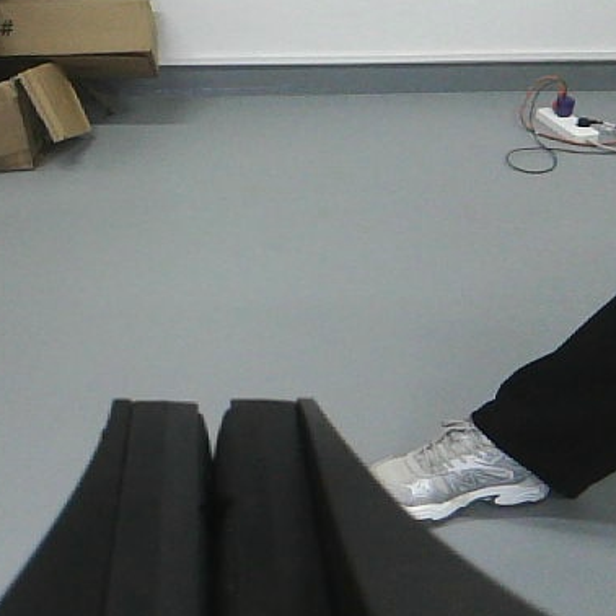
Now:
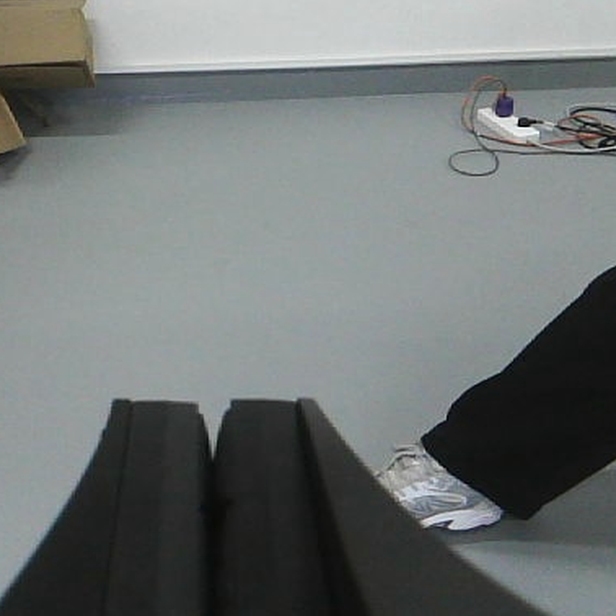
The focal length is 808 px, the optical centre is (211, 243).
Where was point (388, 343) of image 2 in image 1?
[440, 328]
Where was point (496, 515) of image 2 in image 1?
[542, 493]
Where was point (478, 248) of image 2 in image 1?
[533, 242]
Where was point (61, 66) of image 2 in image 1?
[127, 56]
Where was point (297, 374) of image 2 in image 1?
[350, 354]
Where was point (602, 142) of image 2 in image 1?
out of view
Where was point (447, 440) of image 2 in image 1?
[496, 417]
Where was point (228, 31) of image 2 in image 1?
[290, 26]
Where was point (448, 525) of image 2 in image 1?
[495, 499]
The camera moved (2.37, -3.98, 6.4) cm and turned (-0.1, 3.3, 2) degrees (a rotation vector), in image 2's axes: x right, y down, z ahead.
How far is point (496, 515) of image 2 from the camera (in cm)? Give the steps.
Same point in image 1: (542, 493)
Lens distortion: small
With the camera's turn undone = (542, 493) rotated by (0.1, -3.3, -2) degrees = (497, 475)
Disparity in y = 475 - 515 = -40 px
Pixels from centre = 475 - 243 = 232 px
Depth = (focal length * move down - pixels from centre * move ahead) / disparity = (808 * (-3.98) - 232 * 6.4) / (-40) = (-3215.84 - 1484.8) / (-40) = -4700.64 / (-40) = 117.5 cm
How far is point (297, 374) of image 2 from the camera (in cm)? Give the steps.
Same point in image 1: (350, 354)
Lens distortion: small
With the camera's turn undone = (350, 354) rotated by (0.1, -3.3, -2) degrees = (306, 348)
Disparity in y = 348 - 374 = -26 px
Pixels from centre = 348 - 243 = 105 px
Depth = (focal length * move down - pixels from centre * move ahead) / disparity = (808 * (-3.98) - 105 * 6.4) / (-26) = (-3215.84 - 672) / (-26) = -3887.84 / (-26) = 149.5 cm
